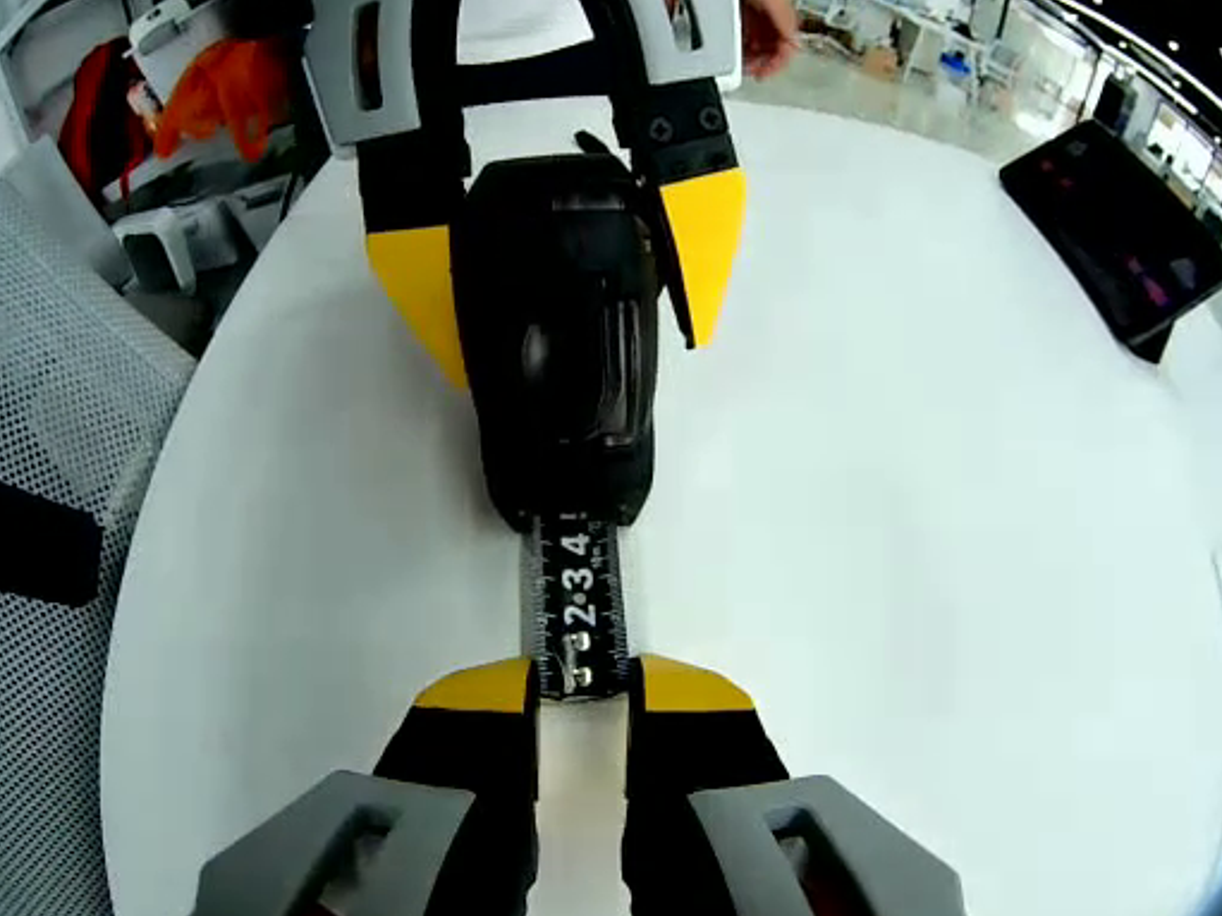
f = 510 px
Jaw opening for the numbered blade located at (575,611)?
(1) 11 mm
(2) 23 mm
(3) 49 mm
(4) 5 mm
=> 2
